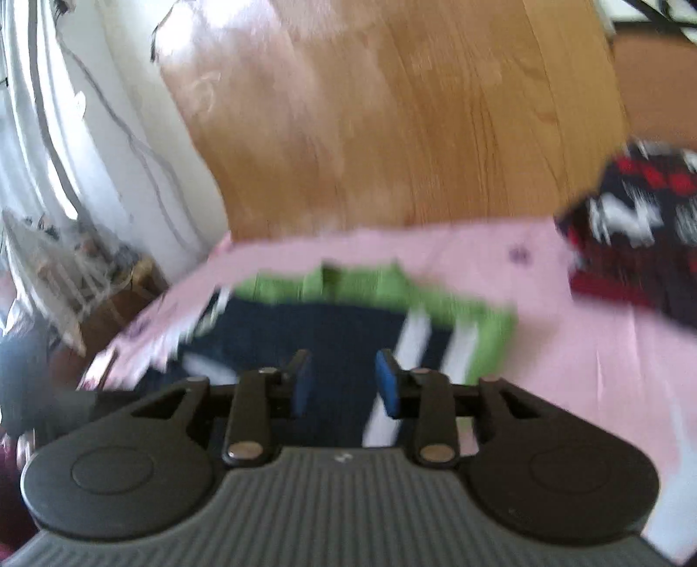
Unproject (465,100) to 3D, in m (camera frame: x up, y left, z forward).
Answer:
(0.188, -0.111, 0.257)

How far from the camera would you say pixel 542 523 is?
3.8 cm

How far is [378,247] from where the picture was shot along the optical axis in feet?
1.460

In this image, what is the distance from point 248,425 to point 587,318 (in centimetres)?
34.7

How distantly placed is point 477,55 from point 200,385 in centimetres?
32.3

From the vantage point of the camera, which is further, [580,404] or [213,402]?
[580,404]

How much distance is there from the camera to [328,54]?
29.4 cm

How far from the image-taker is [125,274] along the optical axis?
0.705 metres

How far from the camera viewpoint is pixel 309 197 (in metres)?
0.461

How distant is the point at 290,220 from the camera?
51.1 centimetres

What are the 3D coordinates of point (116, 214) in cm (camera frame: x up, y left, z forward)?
(19.0, 54.5, 60.1)

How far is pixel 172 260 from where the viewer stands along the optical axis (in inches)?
28.87

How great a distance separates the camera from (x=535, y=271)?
34.4 centimetres

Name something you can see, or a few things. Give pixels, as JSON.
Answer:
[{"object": "sweater", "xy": [323, 332]}]

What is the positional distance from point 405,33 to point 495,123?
12.6 cm

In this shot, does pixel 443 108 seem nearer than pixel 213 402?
No

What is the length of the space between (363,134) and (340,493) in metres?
0.372

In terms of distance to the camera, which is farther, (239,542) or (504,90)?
(504,90)
